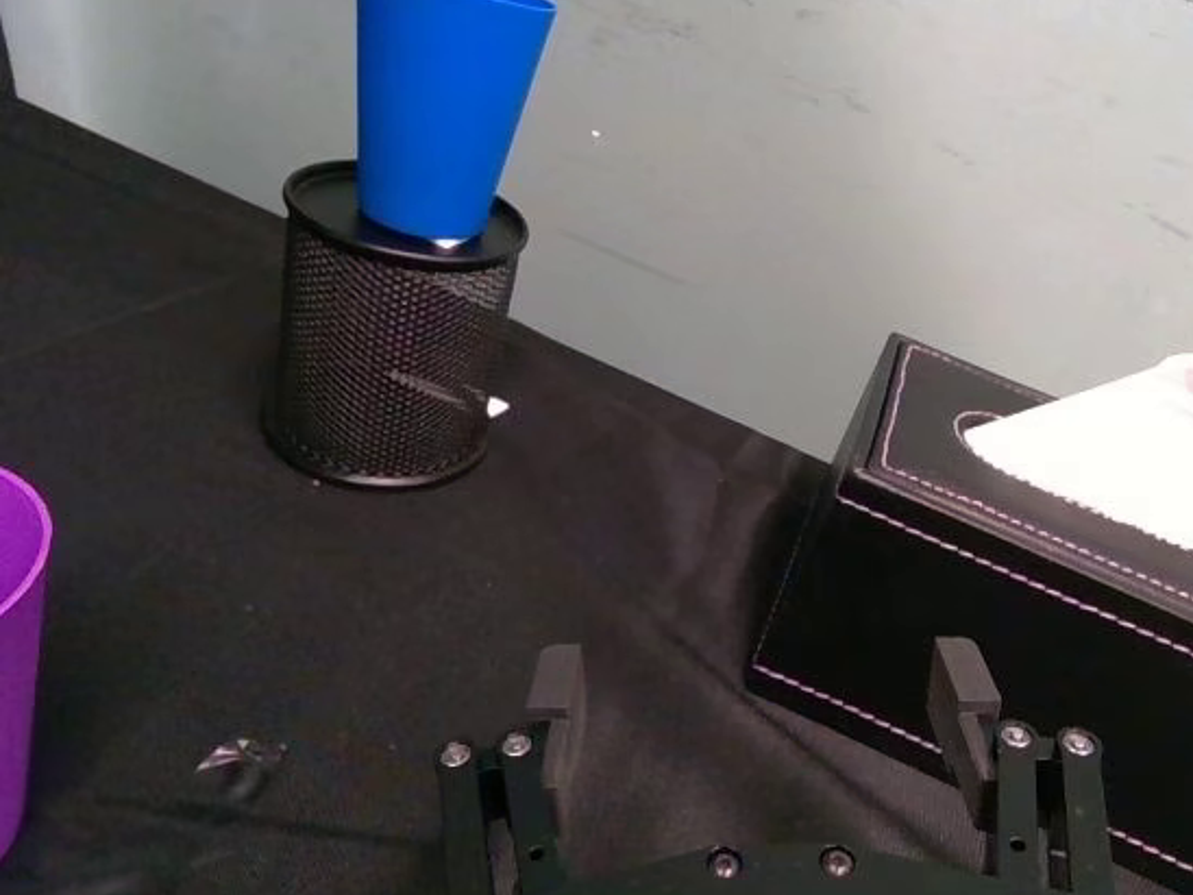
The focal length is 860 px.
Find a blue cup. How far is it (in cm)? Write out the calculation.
Location: (451, 38)
Edge pixels: (358, 76), (515, 127)
Span in pixels = sqrt((515 - 358)**2 + (127 - 76)**2) = 165 px
Real span ~ 5.1 cm
Depth = focal length * real span / span in pixels = 860 * 5.1 / 165 = 26.6 cm
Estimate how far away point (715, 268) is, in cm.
70.5
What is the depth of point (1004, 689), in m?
0.26
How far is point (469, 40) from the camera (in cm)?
25.5
